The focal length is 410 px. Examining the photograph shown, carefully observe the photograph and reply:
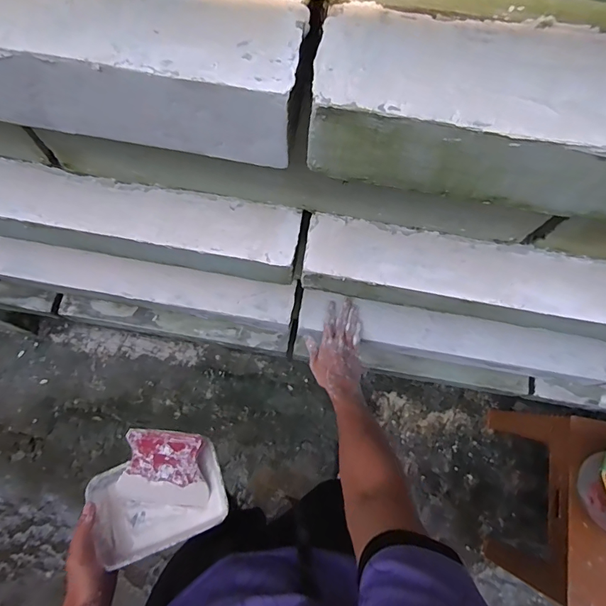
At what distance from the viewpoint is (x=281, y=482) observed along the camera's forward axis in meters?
1.433

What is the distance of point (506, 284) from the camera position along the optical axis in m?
0.522

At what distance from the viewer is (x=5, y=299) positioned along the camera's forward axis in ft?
3.500

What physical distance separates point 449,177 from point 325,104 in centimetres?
10.8

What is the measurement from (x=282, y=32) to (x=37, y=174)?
17.14 inches

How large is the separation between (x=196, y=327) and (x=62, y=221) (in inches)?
22.10

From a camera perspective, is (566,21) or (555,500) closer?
(566,21)

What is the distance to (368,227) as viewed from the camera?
53.6 centimetres

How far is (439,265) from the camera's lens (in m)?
0.521

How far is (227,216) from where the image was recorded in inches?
21.21

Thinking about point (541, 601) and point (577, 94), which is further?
point (541, 601)

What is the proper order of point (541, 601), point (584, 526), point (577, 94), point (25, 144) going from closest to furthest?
point (577, 94) < point (25, 144) < point (584, 526) < point (541, 601)

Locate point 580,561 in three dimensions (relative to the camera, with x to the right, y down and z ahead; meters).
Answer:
(0.664, 0.618, 0.984)

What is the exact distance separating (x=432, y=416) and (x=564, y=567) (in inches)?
23.05

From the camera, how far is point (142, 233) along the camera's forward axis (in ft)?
1.743

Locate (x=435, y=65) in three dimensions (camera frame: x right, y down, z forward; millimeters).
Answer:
(84, -151, 262)

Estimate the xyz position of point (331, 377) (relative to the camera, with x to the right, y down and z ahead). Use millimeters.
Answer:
(48, 126, 695)

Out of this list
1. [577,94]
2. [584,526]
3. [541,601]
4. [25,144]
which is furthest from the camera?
[541,601]

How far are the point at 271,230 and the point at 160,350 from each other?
112.3 centimetres

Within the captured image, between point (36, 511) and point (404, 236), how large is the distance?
149.5cm

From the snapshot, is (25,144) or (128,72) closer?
(128,72)

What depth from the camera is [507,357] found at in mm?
791

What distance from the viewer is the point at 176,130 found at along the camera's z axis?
30.0 cm
